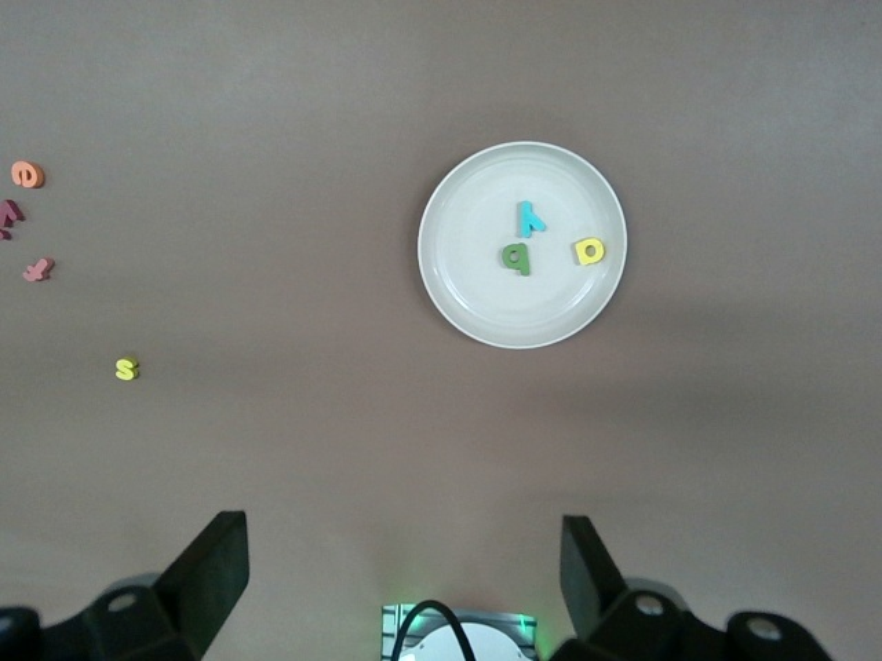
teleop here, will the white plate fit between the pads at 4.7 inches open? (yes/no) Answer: no
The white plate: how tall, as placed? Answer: 0.7 inches
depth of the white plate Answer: 20.6 inches
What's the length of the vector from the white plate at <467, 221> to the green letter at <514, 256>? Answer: 2.3 inches
